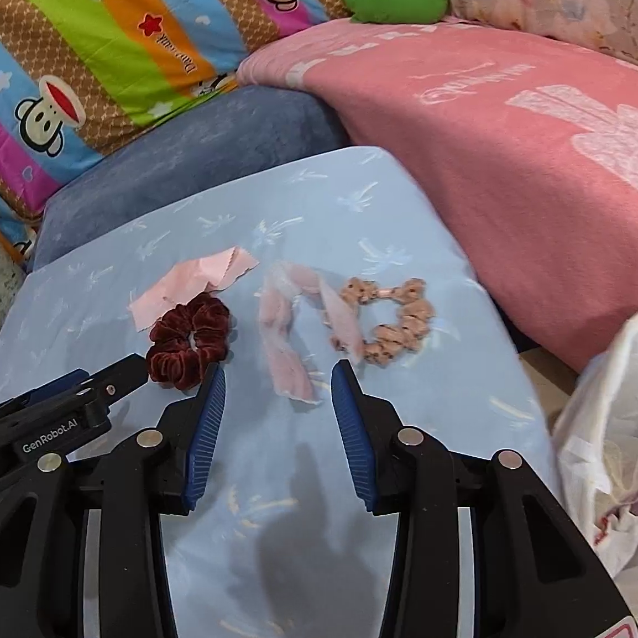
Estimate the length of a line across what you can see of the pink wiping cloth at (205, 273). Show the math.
Real span: about 13.5 cm
Edges: (130, 312), (247, 252)
Span in pixels = sqrt((247 - 130)^2 + (312 - 252)^2) = 131 px
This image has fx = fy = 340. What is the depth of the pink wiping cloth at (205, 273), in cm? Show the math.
Distance from the camera = focal length * real span / span in pixels = 340 * 13.5 / 131 = 35.0 cm
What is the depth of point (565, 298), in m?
0.273
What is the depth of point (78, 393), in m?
0.123
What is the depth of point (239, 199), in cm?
40.9
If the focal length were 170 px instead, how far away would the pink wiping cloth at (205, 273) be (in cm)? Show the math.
Distance from the camera = focal length * real span / span in pixels = 170 * 13.5 / 131 = 17.5 cm
